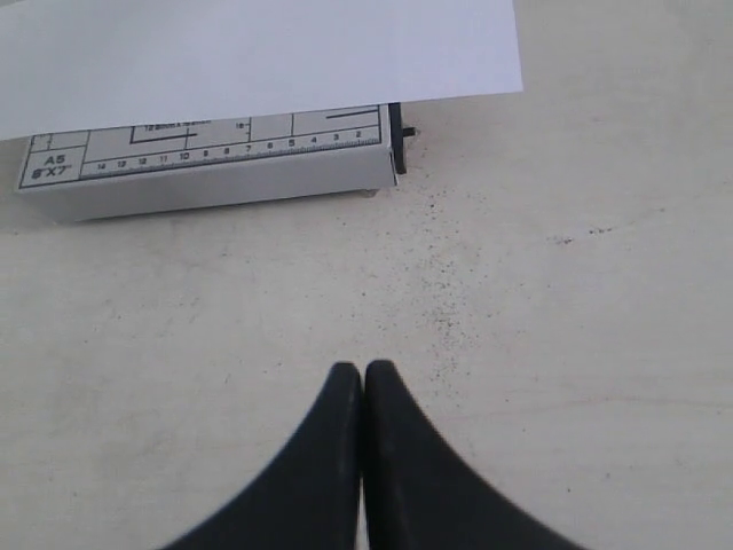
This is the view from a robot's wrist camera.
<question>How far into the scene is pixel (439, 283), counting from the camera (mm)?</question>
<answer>241</answer>
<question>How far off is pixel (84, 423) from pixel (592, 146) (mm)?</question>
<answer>252</answer>
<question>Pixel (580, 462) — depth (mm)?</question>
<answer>204</answer>
